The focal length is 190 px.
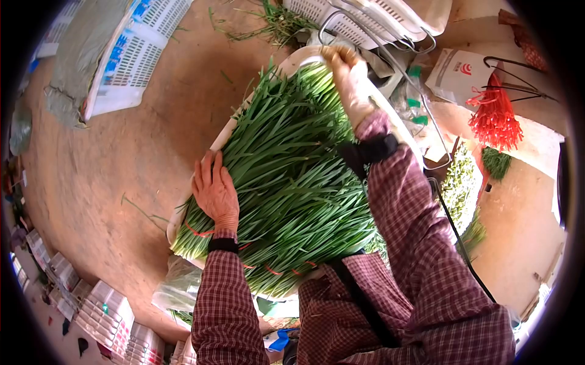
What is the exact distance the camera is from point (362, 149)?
27.5cm

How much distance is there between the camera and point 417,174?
0.236m

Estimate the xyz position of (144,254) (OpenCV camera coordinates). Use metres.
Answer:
(-0.948, 0.468, 0.909)

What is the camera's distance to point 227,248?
33.8 cm

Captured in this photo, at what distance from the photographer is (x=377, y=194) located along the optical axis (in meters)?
0.261

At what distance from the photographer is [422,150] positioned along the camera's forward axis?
0.843 meters

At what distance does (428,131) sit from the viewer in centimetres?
65.3

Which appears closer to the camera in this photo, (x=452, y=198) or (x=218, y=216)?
(x=218, y=216)

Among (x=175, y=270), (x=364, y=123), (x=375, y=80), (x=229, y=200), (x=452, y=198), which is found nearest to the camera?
(x=364, y=123)

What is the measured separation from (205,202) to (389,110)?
0.471 m

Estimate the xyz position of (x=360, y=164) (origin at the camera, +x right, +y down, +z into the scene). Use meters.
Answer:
(0.119, -0.033, 0.287)

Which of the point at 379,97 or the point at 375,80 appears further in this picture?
the point at 375,80

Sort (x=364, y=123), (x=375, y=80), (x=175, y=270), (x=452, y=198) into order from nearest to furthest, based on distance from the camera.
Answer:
(x=364, y=123) → (x=452, y=198) → (x=375, y=80) → (x=175, y=270)

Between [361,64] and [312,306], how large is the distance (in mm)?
559

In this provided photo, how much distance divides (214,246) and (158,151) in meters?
0.624

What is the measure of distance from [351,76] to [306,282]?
1.837 ft

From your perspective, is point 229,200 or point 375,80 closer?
point 229,200

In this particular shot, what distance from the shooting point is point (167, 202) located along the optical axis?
2.565 ft

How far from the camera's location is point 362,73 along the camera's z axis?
243mm

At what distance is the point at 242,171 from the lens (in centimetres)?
36.8

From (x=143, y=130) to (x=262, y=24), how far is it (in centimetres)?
69.5

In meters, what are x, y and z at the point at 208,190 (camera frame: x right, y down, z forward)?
(-0.155, 0.011, 0.345)

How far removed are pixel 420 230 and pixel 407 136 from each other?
0.292 meters
